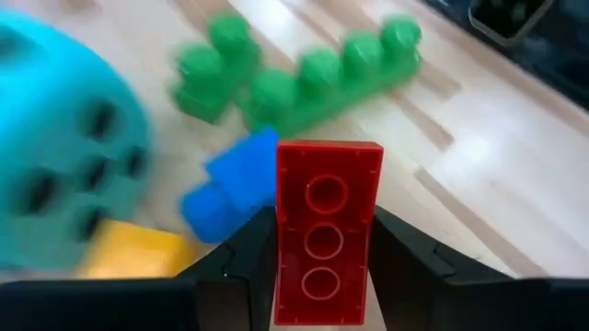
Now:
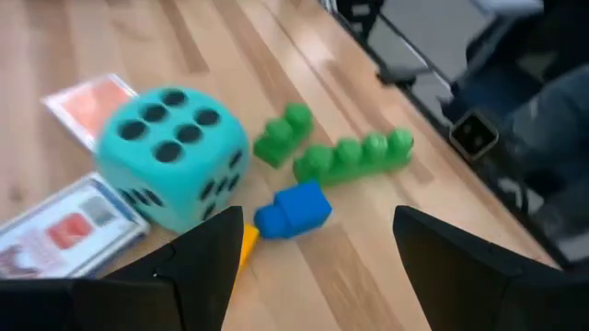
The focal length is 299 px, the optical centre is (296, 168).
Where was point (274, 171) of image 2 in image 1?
[215, 128]
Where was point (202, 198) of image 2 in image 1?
[34, 209]
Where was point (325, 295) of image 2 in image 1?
hidden
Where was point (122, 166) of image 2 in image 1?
out of view
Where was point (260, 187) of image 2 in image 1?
[194, 158]
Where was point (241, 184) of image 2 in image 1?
[160, 161]
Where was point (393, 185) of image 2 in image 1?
[401, 108]
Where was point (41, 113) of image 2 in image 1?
out of view
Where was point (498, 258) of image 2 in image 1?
on the gripper
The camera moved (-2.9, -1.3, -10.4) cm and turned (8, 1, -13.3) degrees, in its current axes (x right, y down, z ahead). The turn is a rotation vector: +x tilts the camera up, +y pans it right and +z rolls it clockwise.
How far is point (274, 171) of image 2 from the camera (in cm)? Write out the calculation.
Match in image 1: (215, 128)
Lens distortion: small
With the camera's turn undone = (215, 128) rotated by (-8, -1, 13.3) degrees = (217, 152)
Shift in x = 217 − 274 = -57 px
Pixels from centre = 217 − 296 = -79 px
Depth = (focal length × move right − pixels from centre × move ahead) / shift = (299 × (-2.9) − (-79) × (-10.4)) / (-57) = (-867.1 − 821.6) / (-57) = -1688.7 / (-57) = 29.6 cm
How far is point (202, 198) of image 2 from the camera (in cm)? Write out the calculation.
Match in image 1: (34, 209)
Lens distortion: small
With the camera's turn undone = (34, 209) rotated by (-8, -1, 13.3) degrees = (13, 188)
Shift in x = 13 − 202 = -189 px
Pixels from centre = 13 − 296 = -283 px
Depth = (focal length × move right − pixels from centre × move ahead) / shift = (299 × (-2.9) − (-283) × (-10.4)) / (-189) = (-867.1 − 2943.2) / (-189) = -3810.3 / (-189) = 20.2 cm
